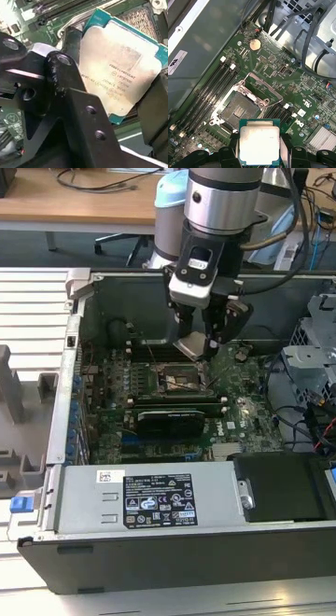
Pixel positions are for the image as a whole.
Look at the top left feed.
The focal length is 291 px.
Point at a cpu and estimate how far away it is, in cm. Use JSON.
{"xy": [114, 73], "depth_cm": 14.6}
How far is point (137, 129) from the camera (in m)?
0.297
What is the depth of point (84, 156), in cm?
6.9
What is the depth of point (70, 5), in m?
0.240
